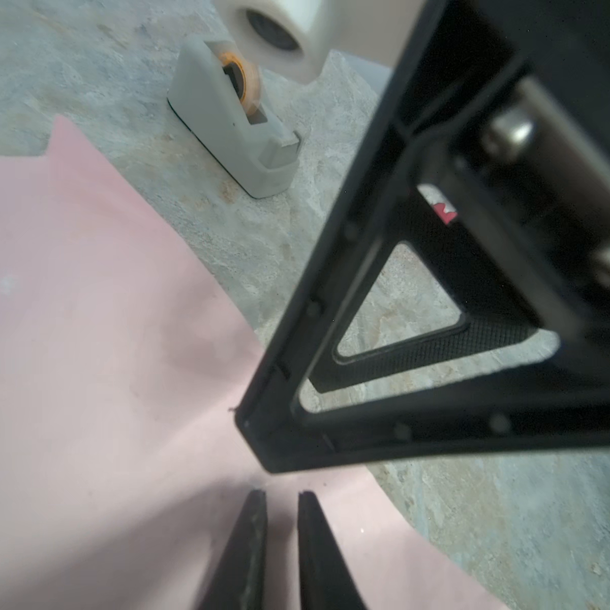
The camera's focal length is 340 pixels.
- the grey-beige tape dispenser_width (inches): 2.3
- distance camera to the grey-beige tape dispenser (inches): 10.0
